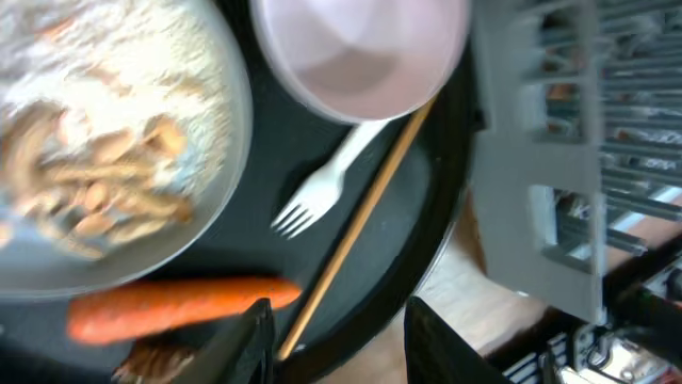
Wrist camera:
Relative to the camera, the surface at <491, 333> is deeper than the surface at <113, 57> by 7.8 in.
The surface at <491, 333> lies at a distance from the surface at <128, 292> of about 13.4 in.
The nearer to the camera, of the surface at <502, 49> and the surface at <584, 51>, is the surface at <584, 51>.
The surface at <410, 324> sits 3.4 in from the camera.
A straight line from the surface at <584, 51> to the surface at <410, 324> would be 6.9 in long.
The range from the camera to the surface at <147, 253> is 7.8 in.
